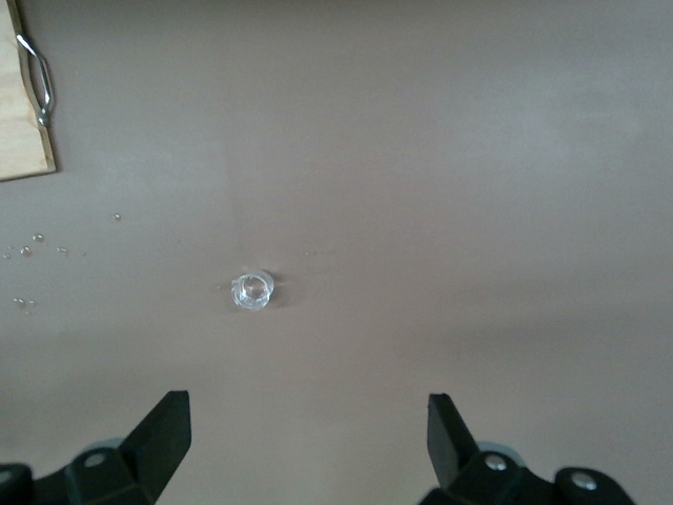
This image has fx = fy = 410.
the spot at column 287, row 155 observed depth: 566 mm
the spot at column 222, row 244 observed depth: 580 mm
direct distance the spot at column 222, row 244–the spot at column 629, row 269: 591 mm
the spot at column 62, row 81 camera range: 552 mm
